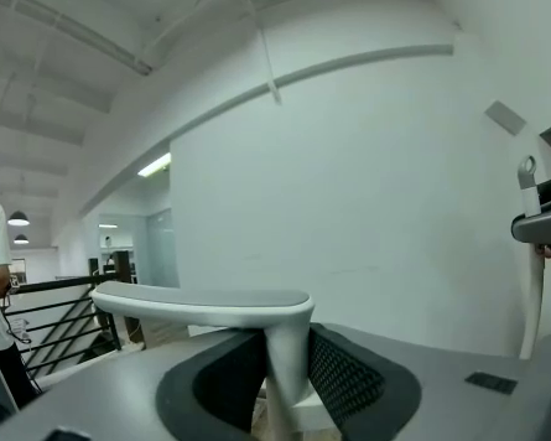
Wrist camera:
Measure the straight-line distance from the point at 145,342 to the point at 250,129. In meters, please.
around 2.88 m
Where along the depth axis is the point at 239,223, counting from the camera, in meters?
around 1.14 m
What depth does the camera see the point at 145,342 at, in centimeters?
around 197 cm
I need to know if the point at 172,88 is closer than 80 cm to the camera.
no
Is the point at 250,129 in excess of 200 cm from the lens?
no
